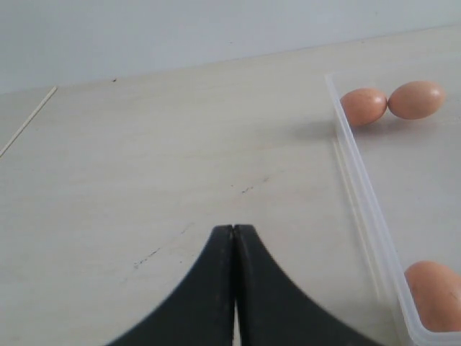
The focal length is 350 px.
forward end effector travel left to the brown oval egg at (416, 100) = 27.9 centimeters
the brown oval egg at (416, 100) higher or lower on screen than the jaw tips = higher
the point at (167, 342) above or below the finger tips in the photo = below
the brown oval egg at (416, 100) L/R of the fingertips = right
